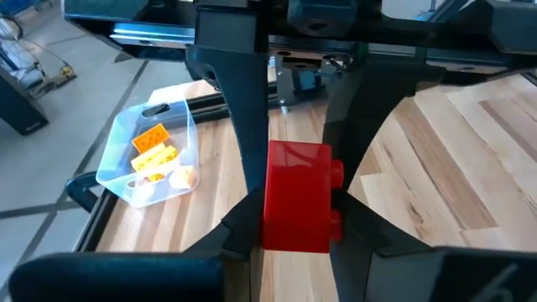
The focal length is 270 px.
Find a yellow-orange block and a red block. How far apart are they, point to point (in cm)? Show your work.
Yellow-orange block: at (155, 135), depth ~ 52.9 cm
Red block: at (303, 172), depth ~ 8.0 cm
Gap in the image plane ~ 23.7 cm
Depth gap = 52.9 - 8.0 = 44.9 cm
Distance = sqrt(gap in the image plane**2 + depth gap**2) = sqrt(23.7**2 + 44.9**2) = 50.8 cm
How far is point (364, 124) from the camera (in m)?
0.105
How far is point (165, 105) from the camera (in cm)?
54.1
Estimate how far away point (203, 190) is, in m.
0.448
